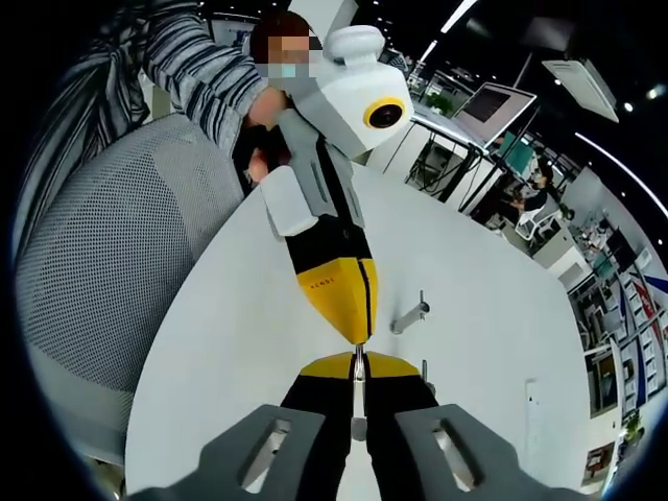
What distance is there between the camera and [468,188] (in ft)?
5.775

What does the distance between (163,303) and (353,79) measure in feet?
0.964

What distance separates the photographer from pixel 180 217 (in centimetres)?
21.7

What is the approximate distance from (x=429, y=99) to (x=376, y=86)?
11.443 ft

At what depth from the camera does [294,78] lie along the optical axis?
0.096m

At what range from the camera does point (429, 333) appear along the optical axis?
272mm

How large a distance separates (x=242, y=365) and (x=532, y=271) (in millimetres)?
793

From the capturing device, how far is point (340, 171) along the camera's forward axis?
5.80 inches

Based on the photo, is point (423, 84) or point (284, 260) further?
point (423, 84)

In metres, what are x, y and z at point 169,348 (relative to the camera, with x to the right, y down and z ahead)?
(-0.180, 0.094, 0.153)

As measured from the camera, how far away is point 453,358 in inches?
10.12

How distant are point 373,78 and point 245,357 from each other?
24.4 centimetres

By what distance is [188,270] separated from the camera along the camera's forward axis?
237 millimetres

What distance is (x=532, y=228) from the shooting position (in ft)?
5.744

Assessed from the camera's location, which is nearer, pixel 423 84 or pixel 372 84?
pixel 372 84

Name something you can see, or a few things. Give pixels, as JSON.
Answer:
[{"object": "grey mesh chair", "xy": [94, 304]}]

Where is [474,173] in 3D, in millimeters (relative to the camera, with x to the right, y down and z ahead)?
(1138, -732, 1656)

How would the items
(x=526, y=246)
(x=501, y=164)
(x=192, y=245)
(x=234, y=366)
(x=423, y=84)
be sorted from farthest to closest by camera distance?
(x=423, y=84)
(x=526, y=246)
(x=501, y=164)
(x=192, y=245)
(x=234, y=366)
